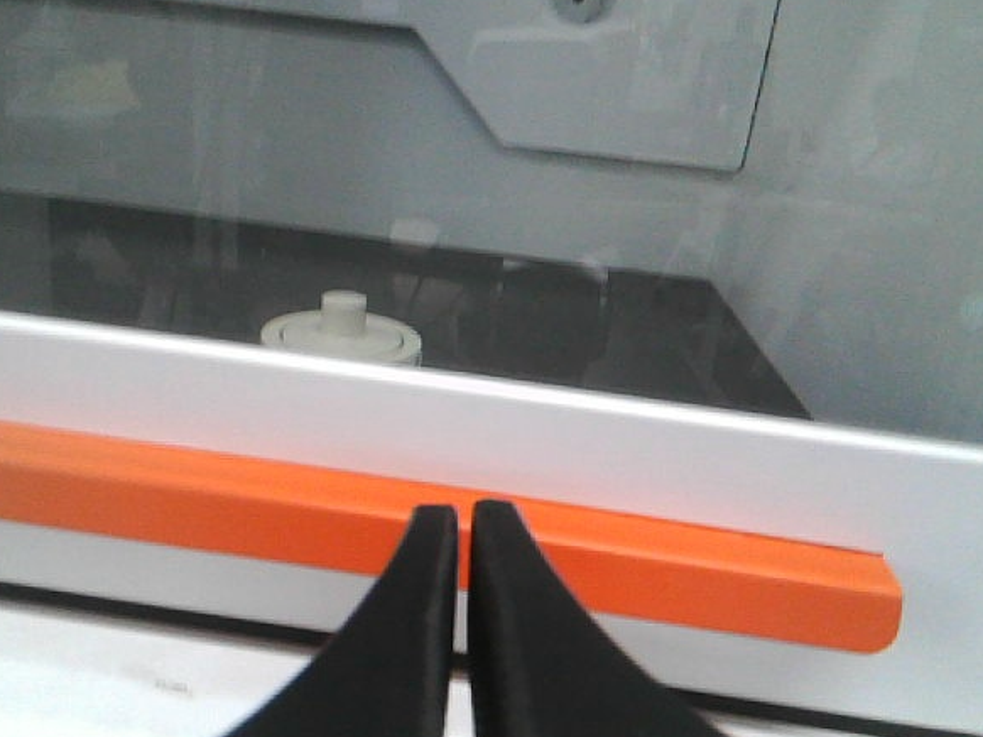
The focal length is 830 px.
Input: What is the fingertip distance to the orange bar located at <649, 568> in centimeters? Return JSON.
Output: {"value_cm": 14.6}
